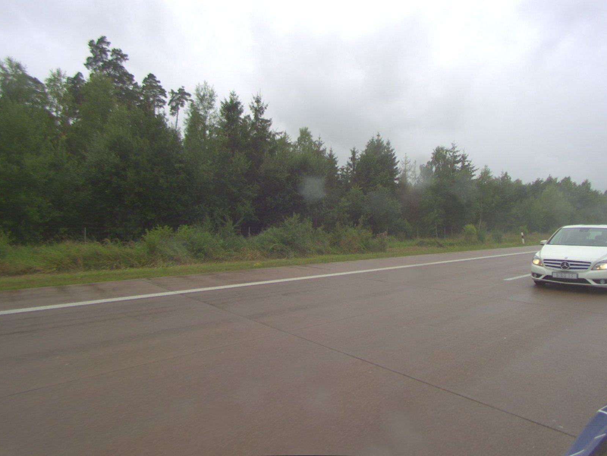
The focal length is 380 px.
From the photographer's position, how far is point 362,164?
43453mm

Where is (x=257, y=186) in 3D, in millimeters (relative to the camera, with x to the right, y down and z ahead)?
(-3339, -2943, 27342)

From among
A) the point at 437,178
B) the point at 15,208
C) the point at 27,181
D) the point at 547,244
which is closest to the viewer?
the point at 547,244

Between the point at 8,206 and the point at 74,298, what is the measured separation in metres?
16.2

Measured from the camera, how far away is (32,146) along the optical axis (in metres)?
20.9

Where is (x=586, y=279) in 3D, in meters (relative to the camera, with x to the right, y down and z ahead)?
(6.54, 1.13, 8.65)

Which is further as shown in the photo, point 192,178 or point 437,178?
point 437,178

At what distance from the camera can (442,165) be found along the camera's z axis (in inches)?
1876

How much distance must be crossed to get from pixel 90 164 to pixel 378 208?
88.4ft

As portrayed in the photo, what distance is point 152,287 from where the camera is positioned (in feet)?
29.1

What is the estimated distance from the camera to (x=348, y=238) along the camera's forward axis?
27.7 metres

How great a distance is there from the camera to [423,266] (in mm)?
13607

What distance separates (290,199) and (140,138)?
10996 millimetres

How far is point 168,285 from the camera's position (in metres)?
9.25

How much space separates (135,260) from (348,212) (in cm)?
2643

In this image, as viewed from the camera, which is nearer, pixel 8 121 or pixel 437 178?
pixel 8 121

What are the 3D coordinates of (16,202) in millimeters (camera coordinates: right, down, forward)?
(-13851, -1166, 18319)

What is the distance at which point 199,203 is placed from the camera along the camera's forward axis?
93.6 feet

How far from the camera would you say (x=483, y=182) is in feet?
171

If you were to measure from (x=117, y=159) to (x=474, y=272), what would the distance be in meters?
21.0

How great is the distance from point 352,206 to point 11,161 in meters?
31.6

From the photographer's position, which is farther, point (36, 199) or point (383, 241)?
point (383, 241)

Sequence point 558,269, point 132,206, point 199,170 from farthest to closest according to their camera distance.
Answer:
1. point 199,170
2. point 132,206
3. point 558,269
